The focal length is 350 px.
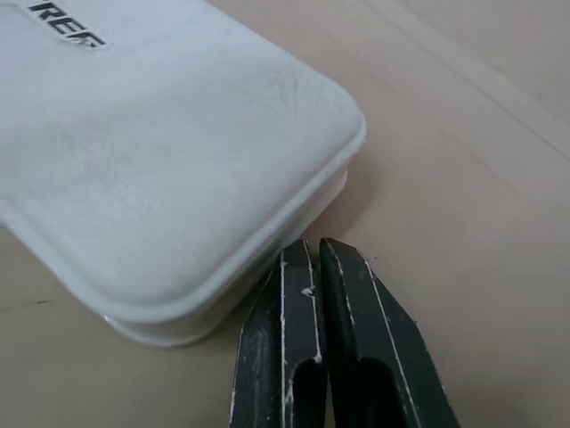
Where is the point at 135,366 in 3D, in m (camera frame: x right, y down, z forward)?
(-0.034, 0.036, 0.082)

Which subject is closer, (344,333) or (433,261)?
(344,333)

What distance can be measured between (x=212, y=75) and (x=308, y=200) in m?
0.05

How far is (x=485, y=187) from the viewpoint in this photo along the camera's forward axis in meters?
0.12

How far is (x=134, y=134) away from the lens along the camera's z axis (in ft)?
0.28

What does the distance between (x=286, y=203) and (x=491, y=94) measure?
5.01 inches

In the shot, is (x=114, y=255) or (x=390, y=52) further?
(x=390, y=52)

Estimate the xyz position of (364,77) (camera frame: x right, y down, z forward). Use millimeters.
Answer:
(36, -58, 149)

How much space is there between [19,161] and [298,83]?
0.07m

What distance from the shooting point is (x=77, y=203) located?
74 mm

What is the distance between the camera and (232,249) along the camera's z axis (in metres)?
0.07

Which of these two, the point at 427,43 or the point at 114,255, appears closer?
the point at 114,255

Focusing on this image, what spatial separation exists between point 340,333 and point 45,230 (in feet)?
0.20

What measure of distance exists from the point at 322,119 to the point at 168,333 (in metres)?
0.07

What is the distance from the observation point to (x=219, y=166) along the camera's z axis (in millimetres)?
81

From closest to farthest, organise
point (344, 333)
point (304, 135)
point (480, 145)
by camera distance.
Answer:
point (344, 333) → point (304, 135) → point (480, 145)

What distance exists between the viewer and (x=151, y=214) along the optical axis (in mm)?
76

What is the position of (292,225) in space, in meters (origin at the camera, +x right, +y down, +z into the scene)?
(0.003, 0.003, 0.090)

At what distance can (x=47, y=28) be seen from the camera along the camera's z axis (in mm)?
104

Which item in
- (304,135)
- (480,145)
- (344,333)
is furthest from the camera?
(480,145)

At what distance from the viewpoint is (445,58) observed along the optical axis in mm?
164

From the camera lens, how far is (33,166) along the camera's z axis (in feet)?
0.26

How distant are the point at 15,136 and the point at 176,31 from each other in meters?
0.06
